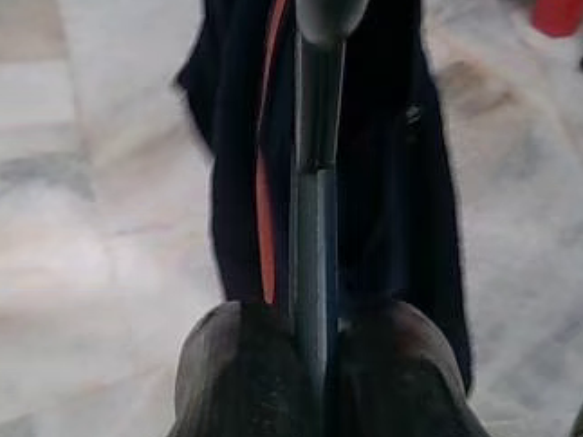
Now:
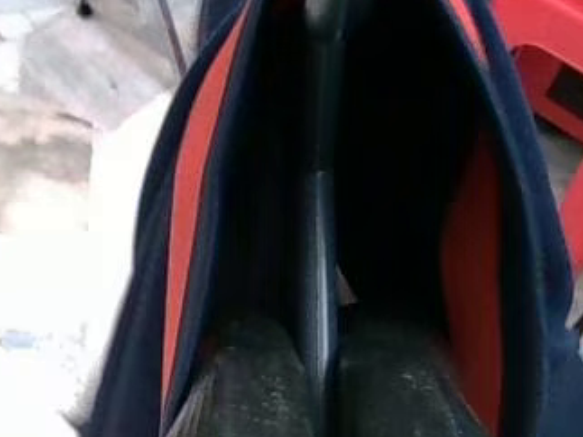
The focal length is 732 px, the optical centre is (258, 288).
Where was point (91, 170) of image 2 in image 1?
out of view
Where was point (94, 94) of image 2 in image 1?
out of view
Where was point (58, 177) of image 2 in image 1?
out of view
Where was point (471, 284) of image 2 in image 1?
moved
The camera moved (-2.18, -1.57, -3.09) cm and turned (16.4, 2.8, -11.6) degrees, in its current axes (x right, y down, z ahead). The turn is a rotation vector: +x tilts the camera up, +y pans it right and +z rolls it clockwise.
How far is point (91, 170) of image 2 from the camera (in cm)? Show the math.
In image 1: out of view, so can't triangulate
Estimated depth ≈ 120.4 cm
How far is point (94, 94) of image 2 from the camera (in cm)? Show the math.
In image 1: out of view, so can't triangulate
Estimated depth ≈ 132.0 cm
